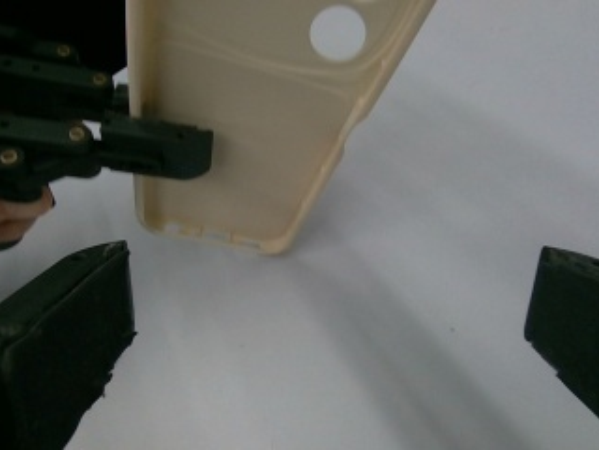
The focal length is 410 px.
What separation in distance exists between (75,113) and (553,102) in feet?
0.80

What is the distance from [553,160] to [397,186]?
7.8 centimetres

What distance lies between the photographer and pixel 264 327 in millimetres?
217

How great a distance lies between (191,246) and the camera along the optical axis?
10.35 inches

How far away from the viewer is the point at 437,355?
182 mm

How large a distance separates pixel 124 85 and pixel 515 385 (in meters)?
0.20

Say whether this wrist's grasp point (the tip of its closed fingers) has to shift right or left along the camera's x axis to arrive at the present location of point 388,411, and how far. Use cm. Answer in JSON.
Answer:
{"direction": "right", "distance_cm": 3.3}

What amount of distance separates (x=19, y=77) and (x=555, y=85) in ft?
0.87

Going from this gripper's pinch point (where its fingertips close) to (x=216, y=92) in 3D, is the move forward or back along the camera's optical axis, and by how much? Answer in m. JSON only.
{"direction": "forward", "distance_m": 0.035}

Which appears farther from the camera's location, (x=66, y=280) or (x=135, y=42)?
(x=135, y=42)

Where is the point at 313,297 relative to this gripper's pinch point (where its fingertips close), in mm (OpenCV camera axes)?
(2, 30, 104)

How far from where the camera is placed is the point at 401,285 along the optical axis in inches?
8.03

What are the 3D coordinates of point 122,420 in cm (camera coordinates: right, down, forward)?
(-9.6, 10.7, 21.6)

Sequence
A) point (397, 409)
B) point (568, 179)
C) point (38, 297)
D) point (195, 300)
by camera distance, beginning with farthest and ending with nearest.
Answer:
point (195, 300) → point (568, 179) → point (397, 409) → point (38, 297)

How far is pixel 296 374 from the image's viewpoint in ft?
0.65

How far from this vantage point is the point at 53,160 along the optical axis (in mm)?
136

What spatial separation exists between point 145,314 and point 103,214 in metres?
0.10

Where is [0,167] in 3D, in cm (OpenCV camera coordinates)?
(-9.4, -1.8, 12.4)

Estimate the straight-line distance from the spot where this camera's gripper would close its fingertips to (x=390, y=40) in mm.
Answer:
74

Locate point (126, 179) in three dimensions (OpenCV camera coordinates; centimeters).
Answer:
(-13.9, -3.7, 32.1)

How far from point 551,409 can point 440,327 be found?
50 mm

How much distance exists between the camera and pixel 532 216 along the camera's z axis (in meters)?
0.20

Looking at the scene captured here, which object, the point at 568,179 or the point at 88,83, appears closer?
the point at 88,83

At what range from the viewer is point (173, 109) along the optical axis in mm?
154

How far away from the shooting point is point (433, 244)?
210 millimetres

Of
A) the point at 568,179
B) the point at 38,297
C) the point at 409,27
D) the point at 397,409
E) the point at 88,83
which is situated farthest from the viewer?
the point at 568,179

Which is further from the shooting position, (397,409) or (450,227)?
(450,227)
